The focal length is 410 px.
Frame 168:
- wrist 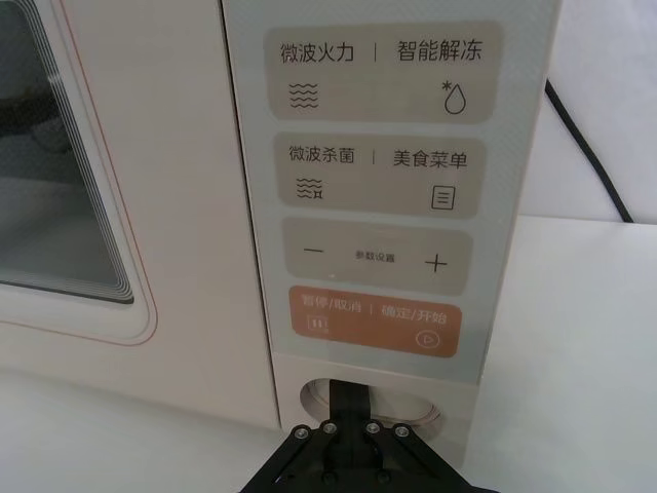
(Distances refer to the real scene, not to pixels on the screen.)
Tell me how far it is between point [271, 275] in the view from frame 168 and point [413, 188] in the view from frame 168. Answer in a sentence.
The actual distance between point [271, 275] in the view from frame 168 and point [413, 188] in the view from frame 168 is close to 0.058 metres.

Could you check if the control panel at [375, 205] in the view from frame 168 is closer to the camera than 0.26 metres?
Yes.

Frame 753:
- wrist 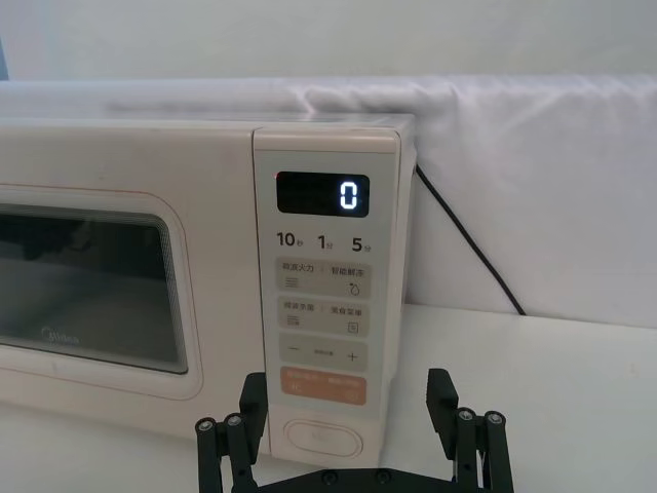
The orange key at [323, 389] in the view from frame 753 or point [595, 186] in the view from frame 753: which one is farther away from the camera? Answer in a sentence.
Comparing how far the orange key at [323, 389] in the view from frame 753 and point [595, 186] in the view from frame 753 are from the camera, the farther is point [595, 186] in the view from frame 753.

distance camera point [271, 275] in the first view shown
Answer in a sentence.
The camera is separated from point [271, 275] in the first view shown by 0.140 metres.

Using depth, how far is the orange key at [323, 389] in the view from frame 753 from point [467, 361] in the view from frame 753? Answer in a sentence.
The 3D distance between the orange key at [323, 389] in the view from frame 753 and point [467, 361] in the view from frame 753 comes to 0.237 metres.

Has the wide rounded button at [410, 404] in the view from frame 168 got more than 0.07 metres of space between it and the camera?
Yes.

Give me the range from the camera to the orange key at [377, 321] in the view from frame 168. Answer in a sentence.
Looking through the camera, the orange key at [377, 321] in the view from frame 168 is about 0.138 metres away.

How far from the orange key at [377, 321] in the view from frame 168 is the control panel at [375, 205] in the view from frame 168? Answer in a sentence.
The control panel at [375, 205] in the view from frame 168 and the orange key at [377, 321] in the view from frame 168 are 0.043 metres apart.

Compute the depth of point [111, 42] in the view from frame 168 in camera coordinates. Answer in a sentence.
The distance from the camera to point [111, 42] in the view from frame 168 comes out to 0.115 metres.

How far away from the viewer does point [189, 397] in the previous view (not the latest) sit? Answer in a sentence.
The range from the camera to point [189, 397] in the previous view (not the latest) is 0.192 metres.

